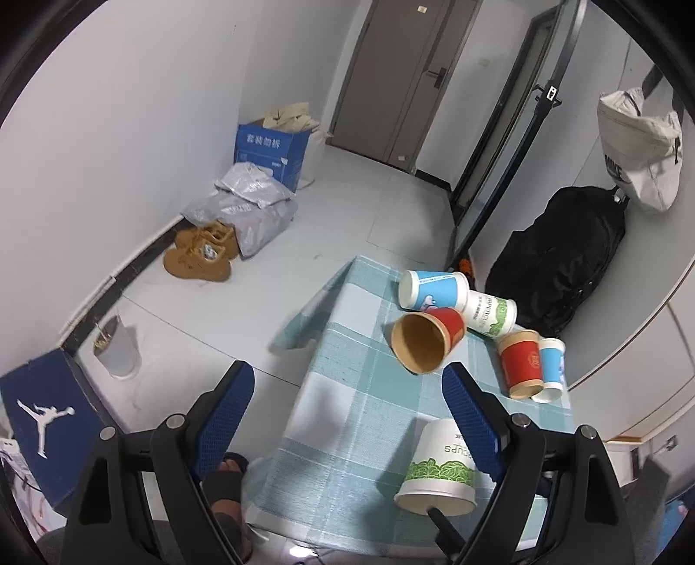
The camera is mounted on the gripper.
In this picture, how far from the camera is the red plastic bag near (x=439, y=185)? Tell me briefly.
This photo doesn't show any red plastic bag.

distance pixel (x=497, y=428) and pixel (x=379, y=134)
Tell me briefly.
I'd say 249.7 cm.

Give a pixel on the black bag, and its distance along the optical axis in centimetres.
(x=560, y=257), 43.5 cm

